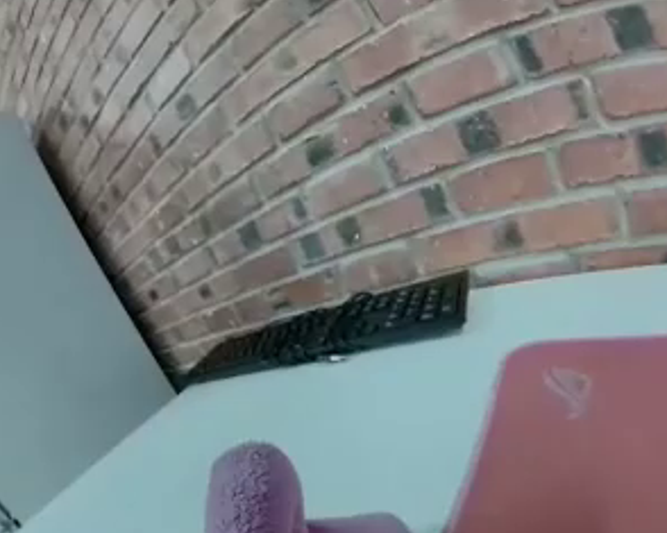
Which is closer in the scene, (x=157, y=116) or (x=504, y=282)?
(x=504, y=282)

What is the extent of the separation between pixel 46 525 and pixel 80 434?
365mm

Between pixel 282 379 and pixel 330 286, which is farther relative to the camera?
pixel 330 286

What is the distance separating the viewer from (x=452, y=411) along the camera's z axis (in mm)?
225

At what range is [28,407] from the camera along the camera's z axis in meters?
0.465

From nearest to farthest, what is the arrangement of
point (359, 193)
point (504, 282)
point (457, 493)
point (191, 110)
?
1. point (457, 493)
2. point (504, 282)
3. point (359, 193)
4. point (191, 110)

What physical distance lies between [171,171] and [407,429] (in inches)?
23.12

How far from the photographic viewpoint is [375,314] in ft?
1.308

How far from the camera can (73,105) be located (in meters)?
0.646

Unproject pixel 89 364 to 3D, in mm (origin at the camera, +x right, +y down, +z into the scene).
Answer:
(-527, 181, 607)

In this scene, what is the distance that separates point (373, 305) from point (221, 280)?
13.37 inches

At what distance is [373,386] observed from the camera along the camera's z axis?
295mm

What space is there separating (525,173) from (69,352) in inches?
32.53

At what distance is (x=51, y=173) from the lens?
781 mm

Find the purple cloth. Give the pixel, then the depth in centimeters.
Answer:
(252, 509), 7.7 centimeters

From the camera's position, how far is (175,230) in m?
0.650

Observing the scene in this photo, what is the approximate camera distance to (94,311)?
0.658 meters

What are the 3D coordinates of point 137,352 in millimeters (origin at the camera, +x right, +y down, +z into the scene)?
(-463, 182, 712)
